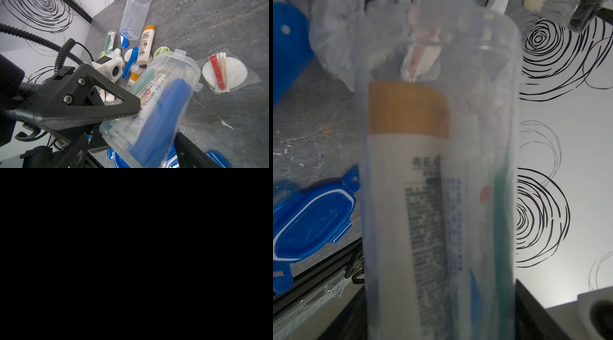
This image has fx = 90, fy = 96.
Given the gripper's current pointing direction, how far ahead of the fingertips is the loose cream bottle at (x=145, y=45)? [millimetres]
230 millimeters.
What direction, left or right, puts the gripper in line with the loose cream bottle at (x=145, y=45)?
Right.
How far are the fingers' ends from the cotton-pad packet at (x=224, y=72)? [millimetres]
196 millimeters.
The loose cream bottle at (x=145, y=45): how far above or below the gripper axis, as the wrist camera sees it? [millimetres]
59 millimeters up.
